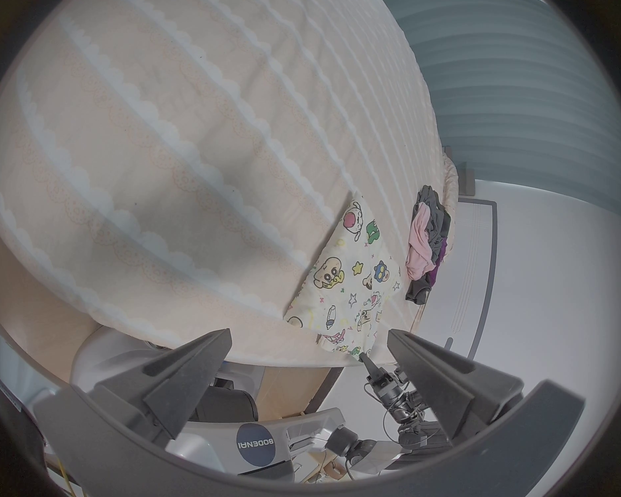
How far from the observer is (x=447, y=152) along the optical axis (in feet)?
3.906

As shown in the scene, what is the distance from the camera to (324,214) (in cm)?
24.2

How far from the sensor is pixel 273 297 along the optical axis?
0.205 meters

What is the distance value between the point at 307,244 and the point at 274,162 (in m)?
0.112

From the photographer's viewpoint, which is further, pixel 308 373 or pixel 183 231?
pixel 308 373

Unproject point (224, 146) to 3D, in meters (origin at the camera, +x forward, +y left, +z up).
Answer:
(0.136, 0.081, 0.096)

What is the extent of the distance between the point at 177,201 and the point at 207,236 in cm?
4.1

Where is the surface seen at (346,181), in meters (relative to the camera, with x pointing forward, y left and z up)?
(0.266, -0.059, 0.108)

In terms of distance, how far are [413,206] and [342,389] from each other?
134.0 cm

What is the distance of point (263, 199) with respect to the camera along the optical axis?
0.576 ft

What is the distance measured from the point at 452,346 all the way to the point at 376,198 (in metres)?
1.126

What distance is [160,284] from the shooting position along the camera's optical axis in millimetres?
118

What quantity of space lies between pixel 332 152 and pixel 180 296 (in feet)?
0.855

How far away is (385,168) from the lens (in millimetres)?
352

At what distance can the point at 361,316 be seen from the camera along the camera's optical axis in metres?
0.312

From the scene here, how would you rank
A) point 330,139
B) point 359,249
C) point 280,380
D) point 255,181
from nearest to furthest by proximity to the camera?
1. point 255,181
2. point 330,139
3. point 359,249
4. point 280,380

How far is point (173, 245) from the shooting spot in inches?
4.83

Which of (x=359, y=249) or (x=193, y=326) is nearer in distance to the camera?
(x=193, y=326)

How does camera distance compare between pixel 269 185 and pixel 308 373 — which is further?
pixel 308 373

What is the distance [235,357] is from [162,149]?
9.28 inches

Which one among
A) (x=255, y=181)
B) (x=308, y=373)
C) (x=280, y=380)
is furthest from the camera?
(x=308, y=373)

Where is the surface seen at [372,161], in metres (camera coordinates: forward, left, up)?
(0.311, -0.125, 0.175)

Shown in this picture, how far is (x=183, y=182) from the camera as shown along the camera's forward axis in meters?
0.120
